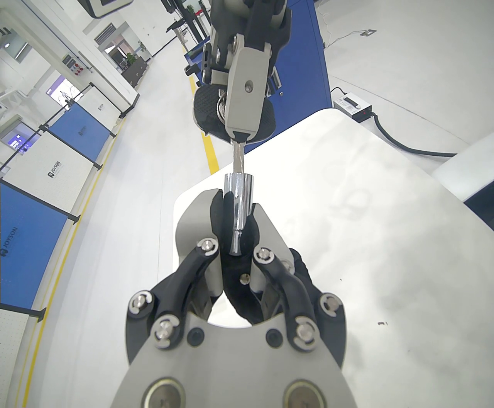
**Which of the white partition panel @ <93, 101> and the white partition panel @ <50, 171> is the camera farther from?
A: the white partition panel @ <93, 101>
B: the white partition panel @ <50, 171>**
A: the white partition panel @ <93, 101>

